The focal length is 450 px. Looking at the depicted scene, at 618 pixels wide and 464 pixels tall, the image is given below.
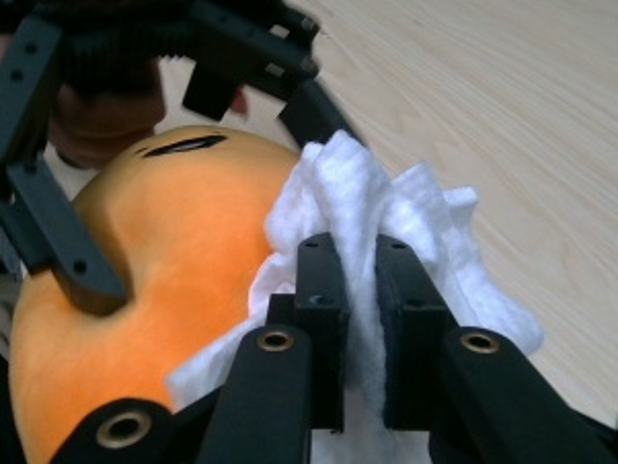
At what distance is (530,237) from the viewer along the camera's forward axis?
9.26 inches

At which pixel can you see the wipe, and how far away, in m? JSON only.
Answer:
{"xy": [354, 196], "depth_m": 0.106}

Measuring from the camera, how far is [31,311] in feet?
0.439

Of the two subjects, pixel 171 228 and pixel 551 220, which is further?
pixel 551 220

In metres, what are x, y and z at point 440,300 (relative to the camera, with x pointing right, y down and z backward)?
(0.022, 0.011, -0.075)

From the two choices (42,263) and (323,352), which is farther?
(42,263)

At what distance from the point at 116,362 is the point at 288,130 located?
0.107 meters

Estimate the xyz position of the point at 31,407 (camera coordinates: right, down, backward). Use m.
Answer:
(-0.077, 0.049, -0.123)

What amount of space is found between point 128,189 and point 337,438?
0.101 metres

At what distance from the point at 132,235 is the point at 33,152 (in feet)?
0.112

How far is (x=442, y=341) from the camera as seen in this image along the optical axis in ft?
0.225

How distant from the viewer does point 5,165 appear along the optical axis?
0.364 ft

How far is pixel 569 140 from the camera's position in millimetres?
286

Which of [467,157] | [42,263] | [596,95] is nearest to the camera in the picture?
[42,263]

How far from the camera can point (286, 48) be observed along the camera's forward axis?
0.168 metres

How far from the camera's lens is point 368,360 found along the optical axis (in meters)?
0.084

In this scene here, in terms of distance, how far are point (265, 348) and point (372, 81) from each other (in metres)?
0.307

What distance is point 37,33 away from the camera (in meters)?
0.128
